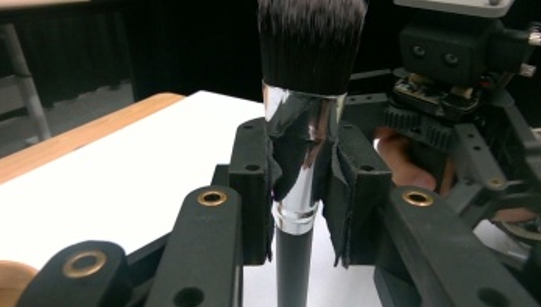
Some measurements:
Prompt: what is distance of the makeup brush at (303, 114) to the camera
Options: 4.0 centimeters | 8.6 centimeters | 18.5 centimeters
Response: 8.6 centimeters

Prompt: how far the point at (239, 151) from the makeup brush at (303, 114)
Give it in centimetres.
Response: 1.9 centimeters.

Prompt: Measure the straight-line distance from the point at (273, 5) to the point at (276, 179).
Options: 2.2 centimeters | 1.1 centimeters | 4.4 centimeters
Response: 4.4 centimeters

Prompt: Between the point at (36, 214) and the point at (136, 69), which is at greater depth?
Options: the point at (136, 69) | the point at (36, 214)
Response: the point at (136, 69)

